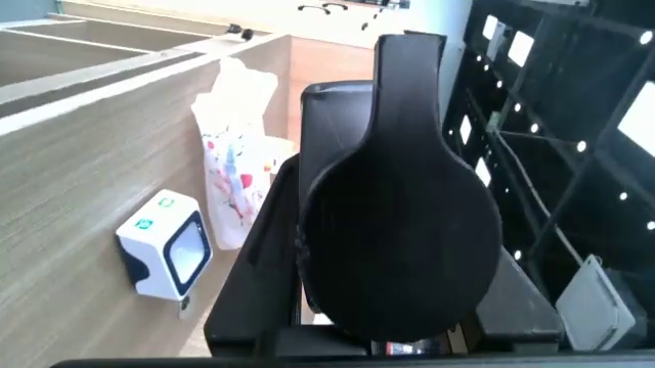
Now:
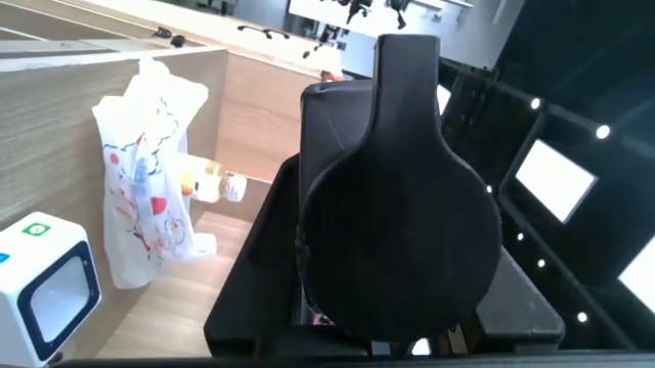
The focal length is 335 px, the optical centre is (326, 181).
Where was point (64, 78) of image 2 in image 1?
[171, 85]
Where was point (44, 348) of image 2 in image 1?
[181, 287]
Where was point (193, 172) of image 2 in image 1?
[271, 151]
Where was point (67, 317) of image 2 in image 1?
[192, 266]
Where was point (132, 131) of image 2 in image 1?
[222, 121]
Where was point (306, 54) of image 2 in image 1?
[364, 26]
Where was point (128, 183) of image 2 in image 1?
[222, 164]
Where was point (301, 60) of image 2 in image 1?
[359, 33]
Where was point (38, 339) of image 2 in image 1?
[177, 281]
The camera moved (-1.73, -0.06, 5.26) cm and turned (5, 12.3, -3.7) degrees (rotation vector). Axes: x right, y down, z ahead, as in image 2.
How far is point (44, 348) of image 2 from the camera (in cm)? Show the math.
Match in image 1: (181, 287)
Lens distortion: small
Without the rotation = (181, 287) rotated by (-5, -12.3, 3.7) degrees = (69, 323)
Disparity in x = 69 - 44 = 25 px
Pixels from centre = 69 - 326 = -257 px
Depth = (focal length * move right - pixels from centre * move ahead) / disparity = (335 * (-1.73) - (-257) * 5.26) / 25 = (-579.55 - (-1351.82)) / 25 = 772.27 / 25 = 30.9 cm
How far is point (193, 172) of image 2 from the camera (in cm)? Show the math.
Match in image 1: (271, 151)
Lens distortion: small
Without the rotation = (271, 151) rotated by (-5, -12.3, 3.7) degrees = (195, 173)
Disparity in x = 195 - 193 = 2 px, too small to triangulate
Estimated depth ≈ 47.1 cm
